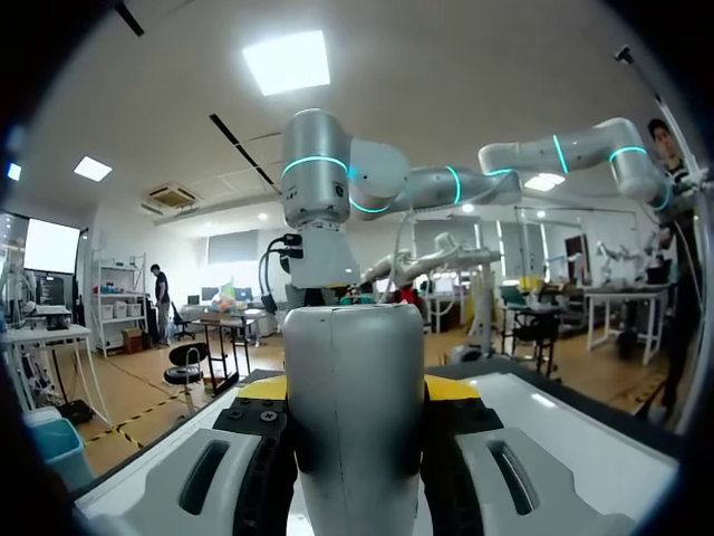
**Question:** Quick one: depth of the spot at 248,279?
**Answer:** approximately 442.9 cm

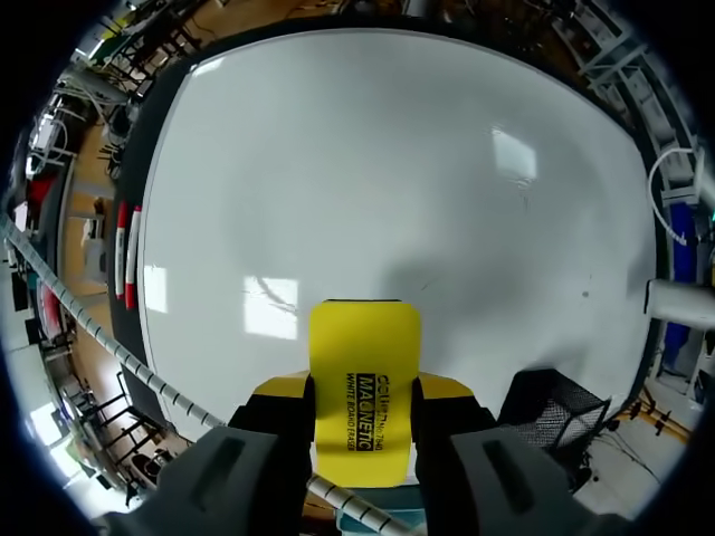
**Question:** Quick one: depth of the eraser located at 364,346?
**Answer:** approximately 9.4 cm

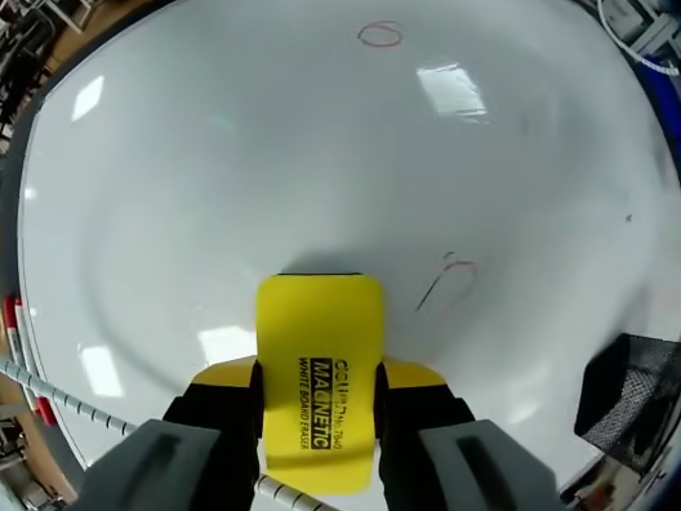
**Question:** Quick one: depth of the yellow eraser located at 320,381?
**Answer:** approximately 9.2 cm

